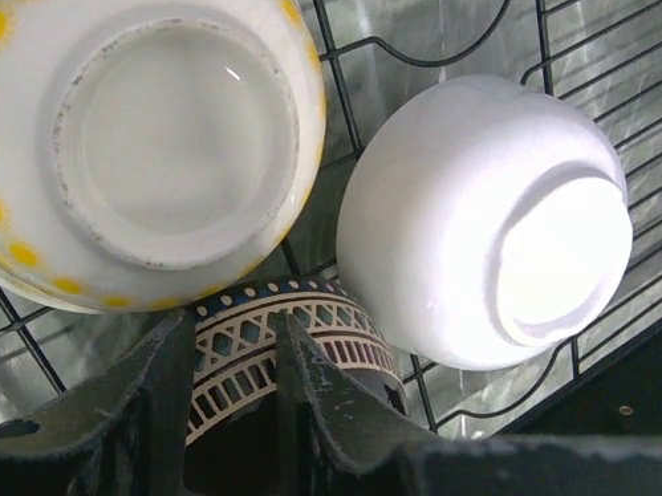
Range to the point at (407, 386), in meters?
About 0.289 meters.
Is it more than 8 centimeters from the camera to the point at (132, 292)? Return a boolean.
True
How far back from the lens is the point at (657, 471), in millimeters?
About 35 millimeters.
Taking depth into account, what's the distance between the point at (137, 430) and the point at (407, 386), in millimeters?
About 226 millimeters.
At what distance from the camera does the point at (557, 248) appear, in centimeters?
About 18.8 centimeters.
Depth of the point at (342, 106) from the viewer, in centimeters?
About 22.1 centimeters.
